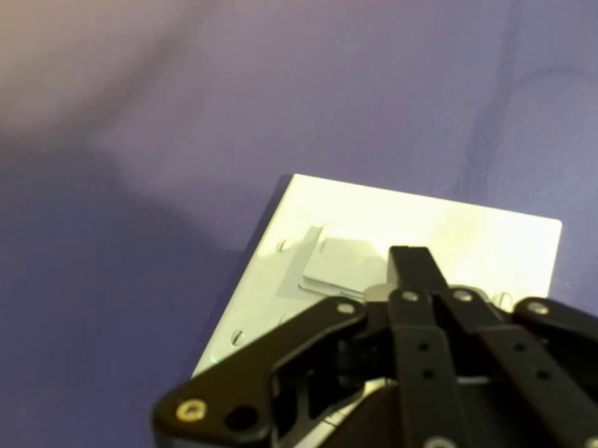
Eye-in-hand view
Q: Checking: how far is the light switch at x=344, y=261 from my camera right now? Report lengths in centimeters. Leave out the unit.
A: 19.9
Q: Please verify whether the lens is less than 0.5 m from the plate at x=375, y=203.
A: yes
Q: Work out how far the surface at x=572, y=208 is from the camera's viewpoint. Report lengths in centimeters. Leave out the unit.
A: 18.1
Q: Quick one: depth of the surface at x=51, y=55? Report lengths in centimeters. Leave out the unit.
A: 38.6
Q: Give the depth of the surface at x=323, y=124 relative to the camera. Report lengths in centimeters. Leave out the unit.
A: 24.8
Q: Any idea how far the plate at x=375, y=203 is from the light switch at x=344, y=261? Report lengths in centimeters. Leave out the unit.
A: 3.2
